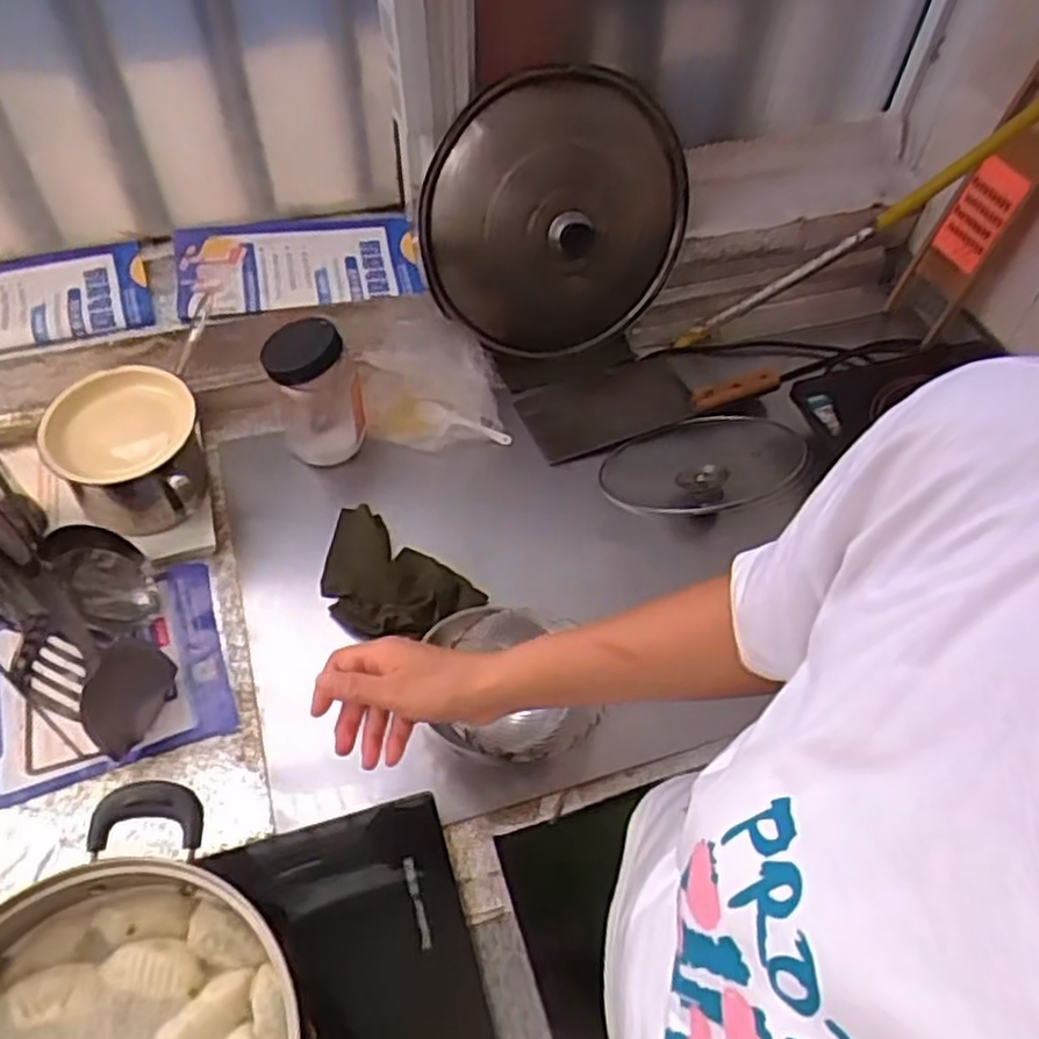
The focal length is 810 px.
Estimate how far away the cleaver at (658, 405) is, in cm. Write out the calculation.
Edges: (533, 440), (777, 372)
True size ≈ 31.7 cm
Apparent size = √((777 − 533)² + (440 − 372)²) = 253 px
Distance from the camera = focal length × true size / apparent size = 810 × 31.7 / 253 = 101.5 cm
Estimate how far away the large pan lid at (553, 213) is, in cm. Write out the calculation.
Edges: (557, 65), (557, 358)
True size ≈ 35.3 cm
Apparent size = 358 − 65 = 293 px
Distance from the camera = focal length × true size / apparent size = 810 × 35.3 / 293 = 97.6 cm
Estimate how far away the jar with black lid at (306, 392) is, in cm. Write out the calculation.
Edges: (292, 321), (339, 465)
True size ≈ 17.0 cm
Apparent size = √((339 − 292)² + (465 − 321)²) = 151 px
Distance from the camera = focal length × true size / apparent size = 810 × 17.0 / 151 = 91.2 cm
